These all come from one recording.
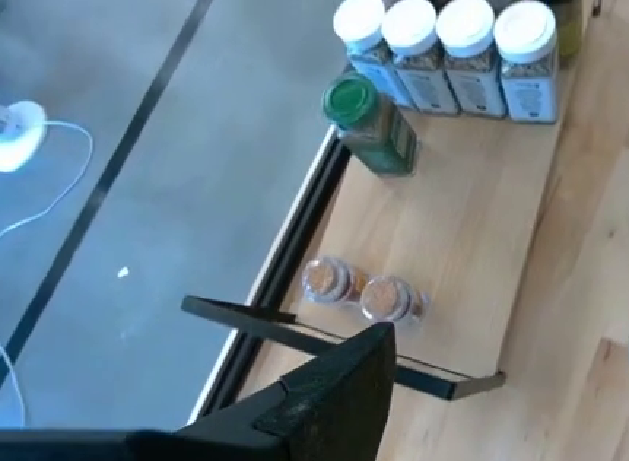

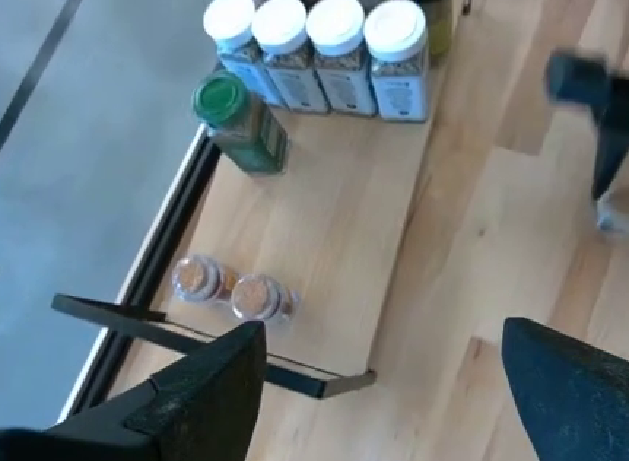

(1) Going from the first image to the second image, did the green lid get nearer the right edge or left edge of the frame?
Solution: left edge
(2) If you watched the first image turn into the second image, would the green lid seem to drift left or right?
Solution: left
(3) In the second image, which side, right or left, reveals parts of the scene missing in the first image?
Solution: right
